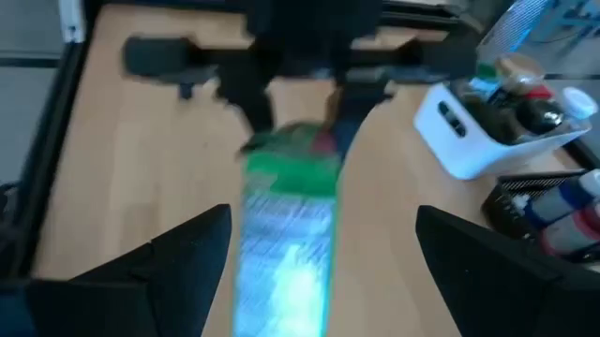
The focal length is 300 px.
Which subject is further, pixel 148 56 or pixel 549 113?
pixel 549 113

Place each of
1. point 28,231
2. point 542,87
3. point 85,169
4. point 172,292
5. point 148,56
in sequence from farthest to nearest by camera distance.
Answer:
point 542,87 > point 85,169 > point 28,231 > point 148,56 > point 172,292

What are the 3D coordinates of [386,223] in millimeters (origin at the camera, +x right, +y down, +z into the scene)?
(101, 65, 349)

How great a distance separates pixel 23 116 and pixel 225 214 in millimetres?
1638

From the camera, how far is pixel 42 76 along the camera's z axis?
1408 mm

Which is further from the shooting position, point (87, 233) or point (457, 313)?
point (87, 233)

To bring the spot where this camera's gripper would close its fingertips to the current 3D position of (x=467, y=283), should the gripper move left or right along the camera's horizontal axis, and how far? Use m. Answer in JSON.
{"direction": "right", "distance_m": 0.034}

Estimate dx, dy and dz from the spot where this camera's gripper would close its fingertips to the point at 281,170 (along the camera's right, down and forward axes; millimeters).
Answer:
(-17, -17, 9)

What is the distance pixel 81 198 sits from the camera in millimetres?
294

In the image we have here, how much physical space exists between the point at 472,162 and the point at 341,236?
0.197m

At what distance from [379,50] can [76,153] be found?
323 millimetres

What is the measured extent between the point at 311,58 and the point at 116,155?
0.267m

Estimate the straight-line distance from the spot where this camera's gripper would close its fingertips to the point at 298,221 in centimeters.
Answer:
1.2

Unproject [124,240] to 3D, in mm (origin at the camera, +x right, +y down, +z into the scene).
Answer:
(-161, 68, 280)

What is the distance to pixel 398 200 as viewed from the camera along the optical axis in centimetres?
37.2

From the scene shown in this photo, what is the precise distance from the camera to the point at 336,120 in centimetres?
16.9

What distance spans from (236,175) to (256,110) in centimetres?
19.5

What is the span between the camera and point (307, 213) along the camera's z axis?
0.373 feet

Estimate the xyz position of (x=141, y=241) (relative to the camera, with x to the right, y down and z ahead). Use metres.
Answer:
(-0.147, 0.070, 0.283)

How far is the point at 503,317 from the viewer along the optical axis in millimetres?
68

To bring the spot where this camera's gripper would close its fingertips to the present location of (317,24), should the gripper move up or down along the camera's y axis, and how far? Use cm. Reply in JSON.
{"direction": "up", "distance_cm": 8.8}

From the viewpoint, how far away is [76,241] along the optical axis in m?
0.272

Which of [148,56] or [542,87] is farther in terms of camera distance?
[542,87]

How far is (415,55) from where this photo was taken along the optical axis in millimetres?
162

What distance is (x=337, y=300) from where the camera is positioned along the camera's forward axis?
28.7 centimetres

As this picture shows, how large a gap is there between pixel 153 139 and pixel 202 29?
0.236 m

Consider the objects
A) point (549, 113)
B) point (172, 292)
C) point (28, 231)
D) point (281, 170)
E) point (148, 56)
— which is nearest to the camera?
point (172, 292)
